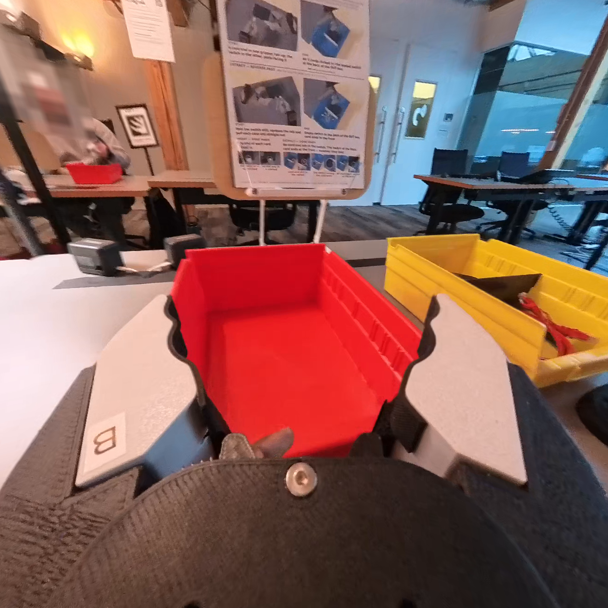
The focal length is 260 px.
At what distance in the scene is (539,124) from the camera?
442.5 cm

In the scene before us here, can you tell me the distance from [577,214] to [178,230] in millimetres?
5174

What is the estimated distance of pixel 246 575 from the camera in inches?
1.52

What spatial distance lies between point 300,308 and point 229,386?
189 millimetres

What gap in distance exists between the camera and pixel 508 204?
2931 mm

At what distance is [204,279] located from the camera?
1.270ft

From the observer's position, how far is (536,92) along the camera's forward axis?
4.23m

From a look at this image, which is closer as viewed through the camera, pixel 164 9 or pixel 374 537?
pixel 374 537

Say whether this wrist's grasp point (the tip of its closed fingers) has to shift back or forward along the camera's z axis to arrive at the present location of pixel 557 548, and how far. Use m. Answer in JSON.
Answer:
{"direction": "back", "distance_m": 0.100}

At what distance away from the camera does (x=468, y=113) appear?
467.5cm

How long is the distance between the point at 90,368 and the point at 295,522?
0.248 ft

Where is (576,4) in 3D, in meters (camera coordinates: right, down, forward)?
(3.965, -4.356, 3.707)

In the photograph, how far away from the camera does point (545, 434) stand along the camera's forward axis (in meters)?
0.06

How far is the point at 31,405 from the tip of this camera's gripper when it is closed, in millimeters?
319

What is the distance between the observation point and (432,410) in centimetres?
6.6

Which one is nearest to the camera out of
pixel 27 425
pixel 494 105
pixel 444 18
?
pixel 27 425

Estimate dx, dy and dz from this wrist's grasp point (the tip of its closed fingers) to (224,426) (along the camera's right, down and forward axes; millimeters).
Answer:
(-60, 103, 51)

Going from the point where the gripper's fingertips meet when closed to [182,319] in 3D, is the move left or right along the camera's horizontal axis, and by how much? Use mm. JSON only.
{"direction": "left", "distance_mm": 123}

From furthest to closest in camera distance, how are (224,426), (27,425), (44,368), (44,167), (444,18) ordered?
1. (444,18)
2. (44,167)
3. (44,368)
4. (27,425)
5. (224,426)

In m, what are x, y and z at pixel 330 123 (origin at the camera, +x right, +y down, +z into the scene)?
(0.054, -0.365, 0.516)

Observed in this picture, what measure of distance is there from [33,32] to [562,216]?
7.42 meters

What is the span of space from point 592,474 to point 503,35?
640.7 centimetres

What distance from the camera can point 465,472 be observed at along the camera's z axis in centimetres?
5.4

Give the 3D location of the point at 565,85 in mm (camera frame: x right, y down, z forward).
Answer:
(4244, -3550, 4136)

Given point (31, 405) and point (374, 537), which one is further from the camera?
point (31, 405)

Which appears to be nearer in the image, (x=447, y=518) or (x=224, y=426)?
(x=447, y=518)

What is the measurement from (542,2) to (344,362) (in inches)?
250.87
